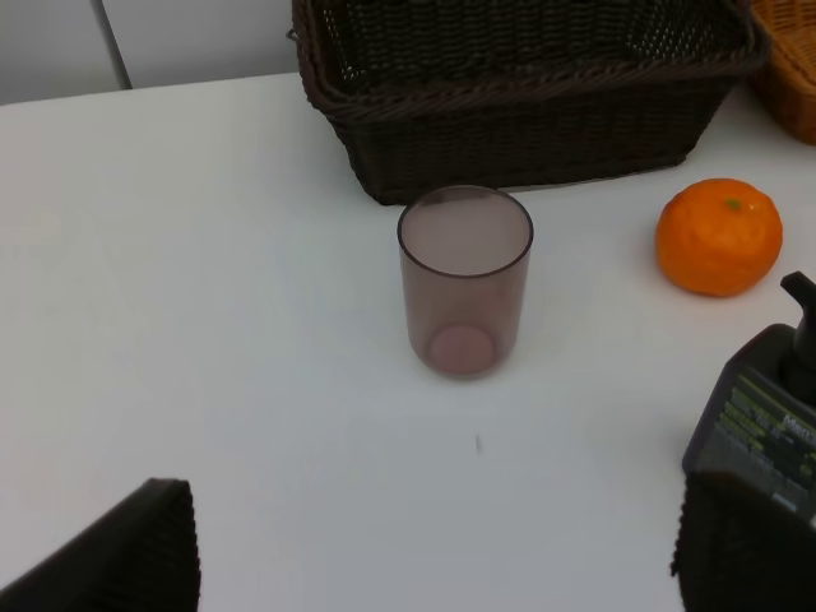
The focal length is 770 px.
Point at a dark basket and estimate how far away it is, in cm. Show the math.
Pixel: (440, 92)
Edges: (311, 102), (719, 102)
Size in pixels = 719 - 311 = 408 px
True size: about 26.7 cm
Depth = focal length * true size / size in pixels = 770 * 26.7 / 408 = 50.4 cm
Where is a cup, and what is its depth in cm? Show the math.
Pixel: (466, 236)
Edges: (466, 186), (466, 376)
Size in pixels = 376 - 186 = 190 px
True size: about 10.9 cm
Depth = focal length * true size / size in pixels = 770 * 10.9 / 190 = 44.2 cm
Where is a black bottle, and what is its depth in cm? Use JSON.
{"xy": [755, 434], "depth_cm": 34.7}
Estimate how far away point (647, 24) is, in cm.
63.9
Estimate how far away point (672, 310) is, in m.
0.486
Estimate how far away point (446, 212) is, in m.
0.418
